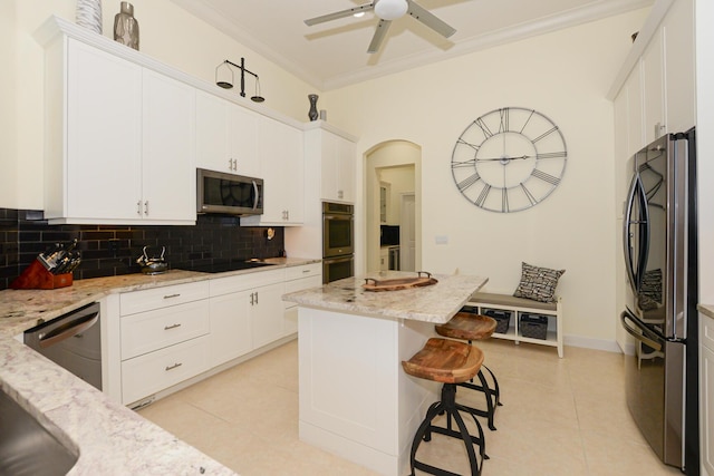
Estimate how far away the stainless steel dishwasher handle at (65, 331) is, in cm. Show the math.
Opposite edges: (38, 344), (98, 317)
Physical size ≈ 33.9 cm
Size in the image = sqrt((98 - 38)^2 + (344 - 317)^2) = 66 px
Focal length ≈ 340 px
Depth = focal length * physical size / size in the image = 340 * 33.9 / 66 = 174.6 cm
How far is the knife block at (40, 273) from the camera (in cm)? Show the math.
Opposite edges: (12, 282), (73, 282)
Physical size ≈ 37.7 cm
Size in the image = 73 - 12 = 61 px
Depth = focal length * physical size / size in the image = 340 * 37.7 / 61 = 210.1 cm
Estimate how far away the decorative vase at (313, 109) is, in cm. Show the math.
Opposite edges: (313, 93), (313, 121)
Physical size ≈ 34.4 cm
Size in the image = 121 - 93 = 28 px
Depth = focal length * physical size / size in the image = 340 * 34.4 / 28 = 417.7 cm
